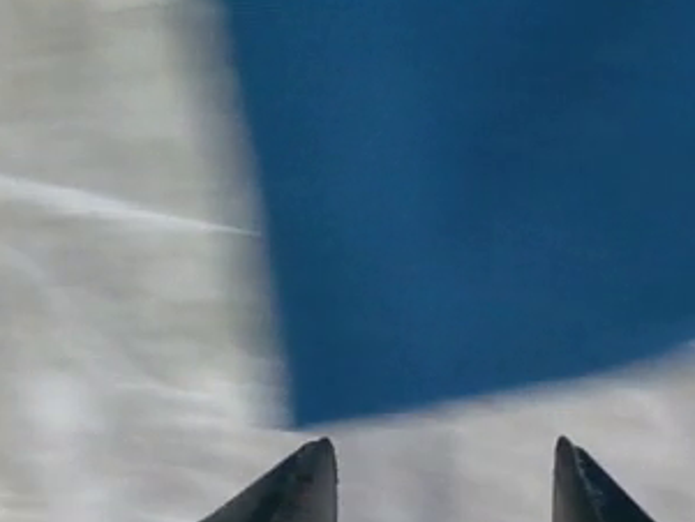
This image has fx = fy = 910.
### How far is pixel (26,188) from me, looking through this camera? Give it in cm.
Approximately 19 centimeters.

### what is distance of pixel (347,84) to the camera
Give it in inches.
Approximately 7 inches.

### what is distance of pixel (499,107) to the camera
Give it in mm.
Approximately 186 millimeters.

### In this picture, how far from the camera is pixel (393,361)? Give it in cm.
Approximately 20 centimeters.

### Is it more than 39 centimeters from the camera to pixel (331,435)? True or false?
False.

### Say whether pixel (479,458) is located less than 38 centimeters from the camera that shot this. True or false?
True.

